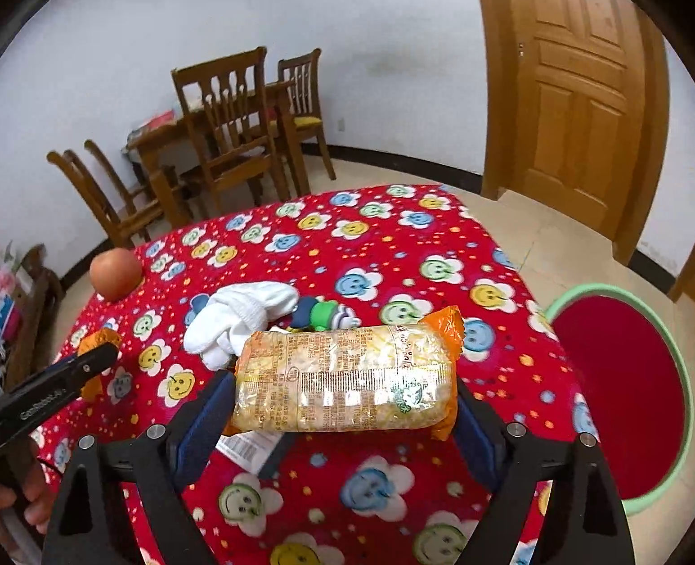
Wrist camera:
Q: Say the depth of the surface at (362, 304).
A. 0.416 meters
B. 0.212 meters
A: B. 0.212 meters
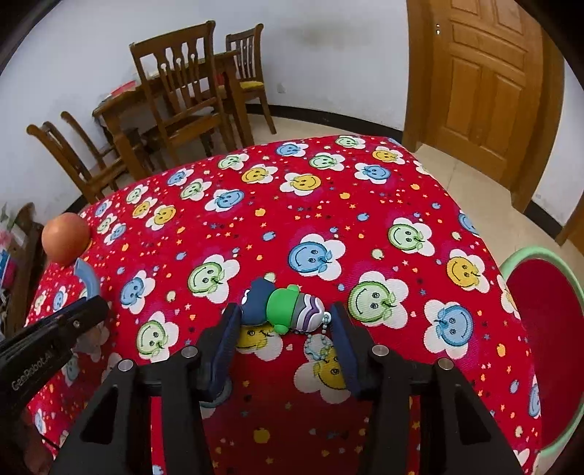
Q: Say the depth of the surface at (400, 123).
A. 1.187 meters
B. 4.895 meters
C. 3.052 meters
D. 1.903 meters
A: A. 1.187 meters
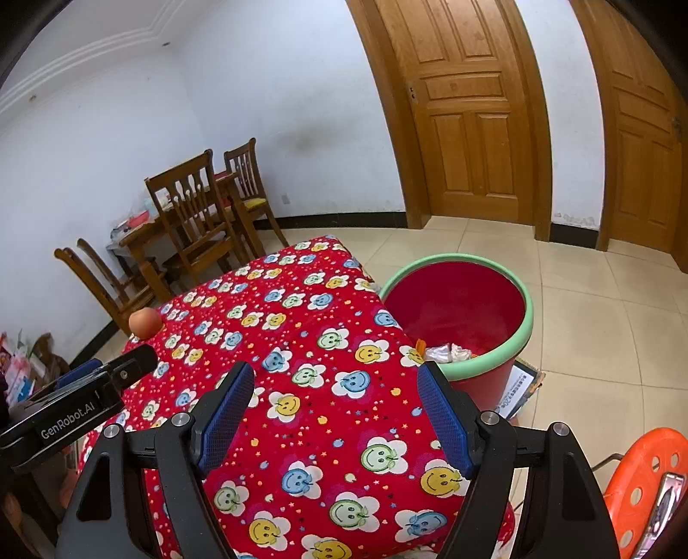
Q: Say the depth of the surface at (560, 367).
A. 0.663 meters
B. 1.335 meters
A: A. 0.663 meters
